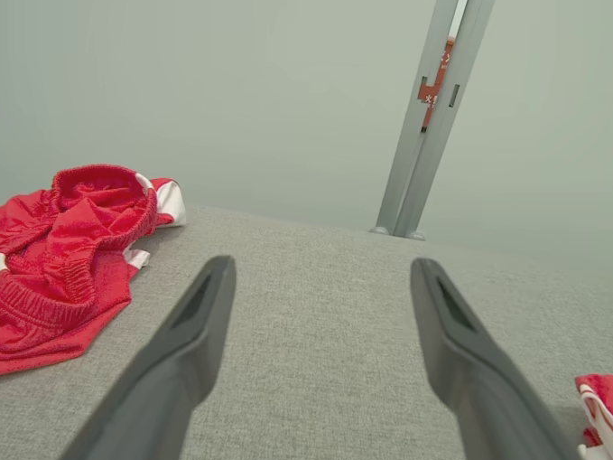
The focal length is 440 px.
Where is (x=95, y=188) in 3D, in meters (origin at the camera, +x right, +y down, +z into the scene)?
(-0.172, -0.034, 0.360)

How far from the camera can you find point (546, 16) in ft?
2.097

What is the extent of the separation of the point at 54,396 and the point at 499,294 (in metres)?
0.347

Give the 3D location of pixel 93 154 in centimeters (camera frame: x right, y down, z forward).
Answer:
(-35.8, -12.6, 74.1)

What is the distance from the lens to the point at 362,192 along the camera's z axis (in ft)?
2.502

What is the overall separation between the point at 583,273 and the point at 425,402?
330mm

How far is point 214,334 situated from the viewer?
85mm

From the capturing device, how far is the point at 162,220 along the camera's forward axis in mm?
368

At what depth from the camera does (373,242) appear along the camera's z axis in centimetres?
44.6

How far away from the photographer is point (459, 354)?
0.075 meters

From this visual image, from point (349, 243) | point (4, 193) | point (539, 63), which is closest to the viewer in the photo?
point (349, 243)

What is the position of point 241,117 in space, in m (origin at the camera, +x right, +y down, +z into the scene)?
(-0.104, -0.179, 0.711)

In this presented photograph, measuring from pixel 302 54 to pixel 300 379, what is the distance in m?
0.540

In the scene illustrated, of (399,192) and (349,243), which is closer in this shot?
(349,243)

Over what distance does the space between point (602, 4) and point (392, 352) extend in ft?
2.114

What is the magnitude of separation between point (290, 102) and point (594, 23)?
461mm

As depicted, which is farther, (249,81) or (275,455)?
(249,81)

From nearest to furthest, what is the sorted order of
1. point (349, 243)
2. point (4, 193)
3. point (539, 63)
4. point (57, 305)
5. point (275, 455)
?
point (275, 455) → point (57, 305) → point (349, 243) → point (539, 63) → point (4, 193)

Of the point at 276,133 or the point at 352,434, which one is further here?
the point at 276,133

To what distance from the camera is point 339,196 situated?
2.514ft

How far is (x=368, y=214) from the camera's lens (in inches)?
30.75

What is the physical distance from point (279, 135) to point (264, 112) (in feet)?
0.137

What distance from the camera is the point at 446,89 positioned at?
689 mm
